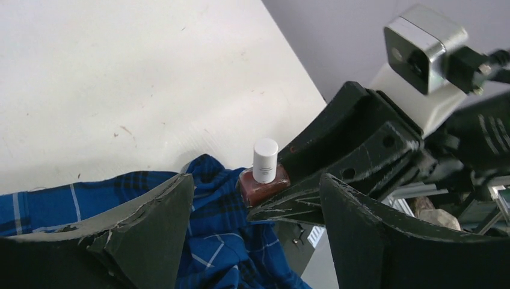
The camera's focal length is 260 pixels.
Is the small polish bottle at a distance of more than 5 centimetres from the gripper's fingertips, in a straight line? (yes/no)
No

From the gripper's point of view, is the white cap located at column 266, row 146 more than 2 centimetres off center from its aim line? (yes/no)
No

